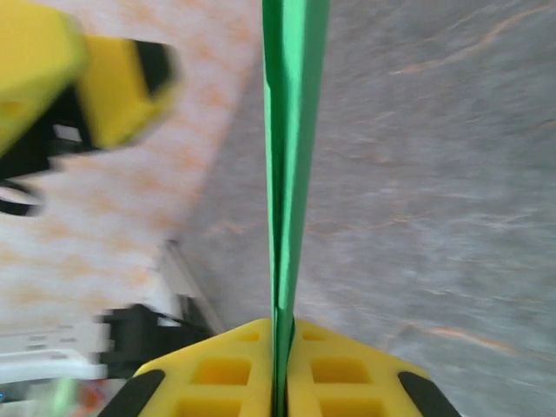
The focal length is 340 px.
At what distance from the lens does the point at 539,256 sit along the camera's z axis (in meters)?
0.225

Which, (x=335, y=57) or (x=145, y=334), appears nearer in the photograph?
(x=145, y=334)

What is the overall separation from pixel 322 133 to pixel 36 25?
1.205 ft

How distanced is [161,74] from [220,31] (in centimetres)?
60.3

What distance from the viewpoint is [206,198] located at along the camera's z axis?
0.660m

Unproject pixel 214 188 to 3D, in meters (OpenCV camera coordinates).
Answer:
(-0.128, -0.033, 0.644)

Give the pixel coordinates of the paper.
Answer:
[291, 130]

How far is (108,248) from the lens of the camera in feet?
2.279

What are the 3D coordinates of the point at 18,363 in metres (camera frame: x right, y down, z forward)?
(-0.280, 0.168, 0.359)

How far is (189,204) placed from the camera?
0.715 metres

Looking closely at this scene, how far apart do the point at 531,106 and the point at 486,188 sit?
0.224 feet

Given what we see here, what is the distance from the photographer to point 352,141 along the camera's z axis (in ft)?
1.285

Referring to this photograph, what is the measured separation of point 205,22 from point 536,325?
69.1cm

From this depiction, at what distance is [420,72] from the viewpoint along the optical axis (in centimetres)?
34.2

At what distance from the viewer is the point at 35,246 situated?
24.63 inches

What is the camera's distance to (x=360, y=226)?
1.143ft

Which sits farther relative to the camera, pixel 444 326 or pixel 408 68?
pixel 408 68

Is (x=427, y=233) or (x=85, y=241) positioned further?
(x=85, y=241)
